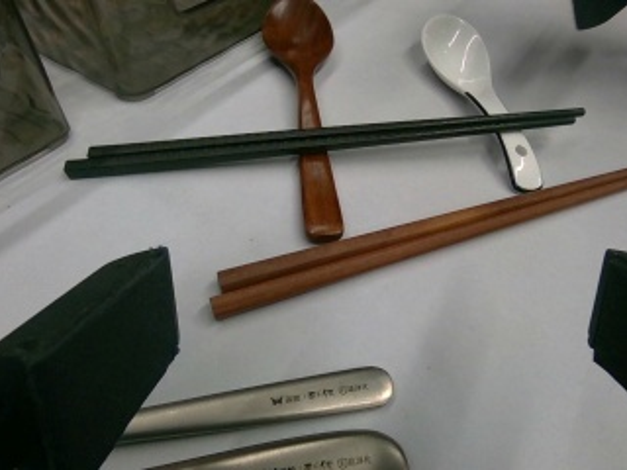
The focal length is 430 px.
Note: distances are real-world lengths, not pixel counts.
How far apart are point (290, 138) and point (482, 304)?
10.9cm

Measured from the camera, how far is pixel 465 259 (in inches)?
6.74

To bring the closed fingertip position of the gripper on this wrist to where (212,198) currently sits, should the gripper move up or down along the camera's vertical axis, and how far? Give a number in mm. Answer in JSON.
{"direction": "up", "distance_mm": 23}

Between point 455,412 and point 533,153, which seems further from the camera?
point 533,153

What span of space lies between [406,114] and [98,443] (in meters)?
0.209

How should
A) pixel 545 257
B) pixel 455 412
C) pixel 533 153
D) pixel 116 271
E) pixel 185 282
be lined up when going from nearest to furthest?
pixel 116 271 < pixel 455 412 < pixel 185 282 < pixel 545 257 < pixel 533 153

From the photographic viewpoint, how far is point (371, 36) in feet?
0.929

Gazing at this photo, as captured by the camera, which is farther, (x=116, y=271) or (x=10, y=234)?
(x=10, y=234)

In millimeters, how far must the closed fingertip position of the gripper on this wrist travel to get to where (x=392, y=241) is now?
56

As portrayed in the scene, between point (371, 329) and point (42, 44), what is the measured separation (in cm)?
22.0

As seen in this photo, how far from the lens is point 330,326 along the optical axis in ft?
0.488

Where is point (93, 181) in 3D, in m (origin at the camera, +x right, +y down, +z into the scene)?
(-0.091, -0.022, 0.183)

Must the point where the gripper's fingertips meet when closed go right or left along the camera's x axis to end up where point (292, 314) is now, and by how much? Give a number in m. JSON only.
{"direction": "left", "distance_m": 0.025}

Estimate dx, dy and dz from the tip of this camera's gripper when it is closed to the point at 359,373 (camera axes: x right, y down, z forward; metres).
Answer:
(-0.003, 0.037, 0.023)

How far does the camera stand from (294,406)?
0.128m

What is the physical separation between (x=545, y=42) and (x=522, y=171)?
0.171m

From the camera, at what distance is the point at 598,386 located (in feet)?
0.461

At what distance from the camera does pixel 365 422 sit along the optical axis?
0.423 ft

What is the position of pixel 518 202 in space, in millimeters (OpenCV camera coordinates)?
(93, -15, 186)

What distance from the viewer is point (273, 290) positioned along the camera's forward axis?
14.9cm

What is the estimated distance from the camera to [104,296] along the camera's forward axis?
68mm

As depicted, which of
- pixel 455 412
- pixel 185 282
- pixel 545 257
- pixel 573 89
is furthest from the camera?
pixel 573 89

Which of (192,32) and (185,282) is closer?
(185,282)

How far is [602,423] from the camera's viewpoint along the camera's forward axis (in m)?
0.133

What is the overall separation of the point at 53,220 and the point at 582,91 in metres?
0.303

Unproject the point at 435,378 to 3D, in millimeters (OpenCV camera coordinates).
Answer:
(41, 48, 139)

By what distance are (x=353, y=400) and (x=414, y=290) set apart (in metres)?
0.050
